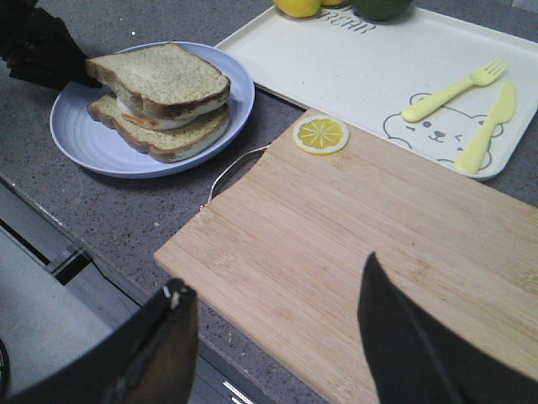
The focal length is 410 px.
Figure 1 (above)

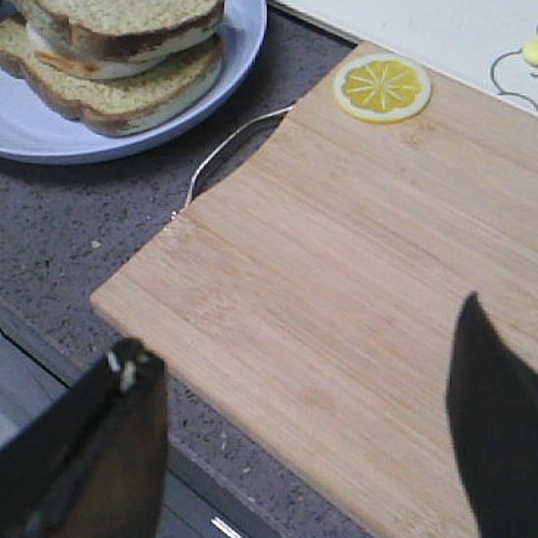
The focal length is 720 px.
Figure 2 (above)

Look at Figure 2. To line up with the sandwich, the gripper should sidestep left.
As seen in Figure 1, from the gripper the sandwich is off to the left.
